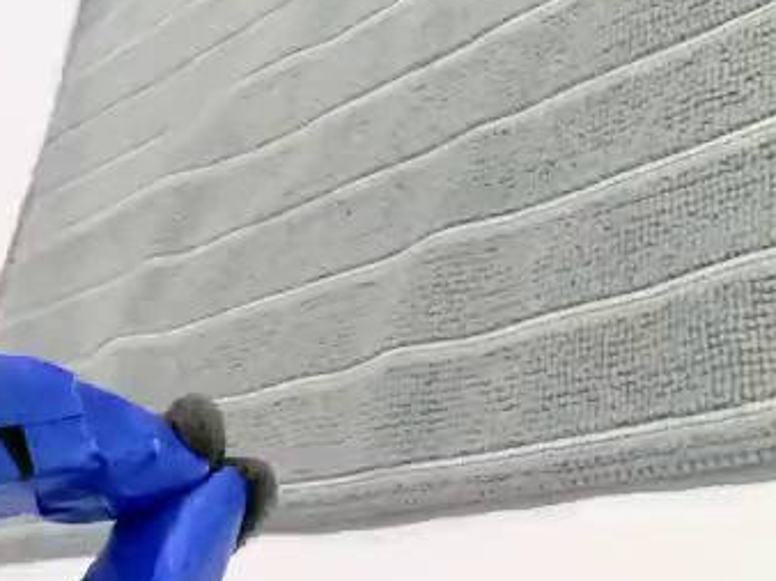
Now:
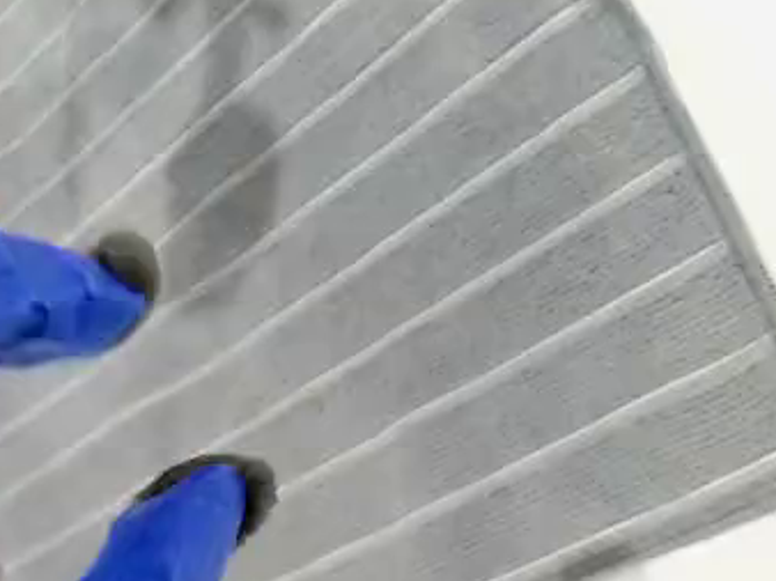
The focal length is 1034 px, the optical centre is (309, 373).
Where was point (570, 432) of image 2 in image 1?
[622, 289]
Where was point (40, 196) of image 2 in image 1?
out of view
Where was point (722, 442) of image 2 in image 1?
out of view
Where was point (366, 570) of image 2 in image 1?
[306, 411]
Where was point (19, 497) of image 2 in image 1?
[41, 257]
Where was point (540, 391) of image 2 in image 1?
[608, 228]
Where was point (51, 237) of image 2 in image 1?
out of view
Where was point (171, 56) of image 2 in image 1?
out of view
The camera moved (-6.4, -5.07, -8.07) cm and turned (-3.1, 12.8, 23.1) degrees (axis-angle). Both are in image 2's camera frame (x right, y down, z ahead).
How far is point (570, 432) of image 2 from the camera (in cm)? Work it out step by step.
Same point in image 1: (622, 289)
Lens distortion: small
Without the rotation = (622, 289) rotated by (3.1, -12.8, -23.1) degrees = (323, 170)
Parallax in y = 170 − 432 = -262 px
Pixels from centre = 170 − 373 = -203 px
Depth = (focal length × move down − pixels from centre × move ahead) ÷ parallax = (1034 × (-5.07) − (-203) × (-8.07)) ÷ (-262) = (-5242.38 − 1638.21) ÷ (-262) = -6880.59 ÷ (-262) = 26.3 cm
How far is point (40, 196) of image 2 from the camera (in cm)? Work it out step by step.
Same point in image 1: out of view, so can't triangulate
Estimated depth ≈ 40.6 cm
